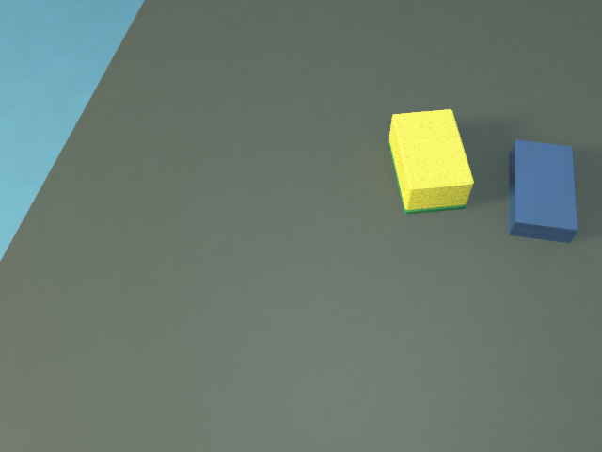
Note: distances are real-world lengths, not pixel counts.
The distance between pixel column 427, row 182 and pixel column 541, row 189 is 104 mm.
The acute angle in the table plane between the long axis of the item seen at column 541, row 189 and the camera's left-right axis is 80 deg.
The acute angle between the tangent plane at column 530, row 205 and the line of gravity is 90 deg.
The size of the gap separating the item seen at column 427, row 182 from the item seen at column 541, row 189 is 39 mm.
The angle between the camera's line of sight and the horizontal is 57 deg.
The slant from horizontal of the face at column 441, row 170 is 0 deg.
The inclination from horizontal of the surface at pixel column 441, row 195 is 90 deg.
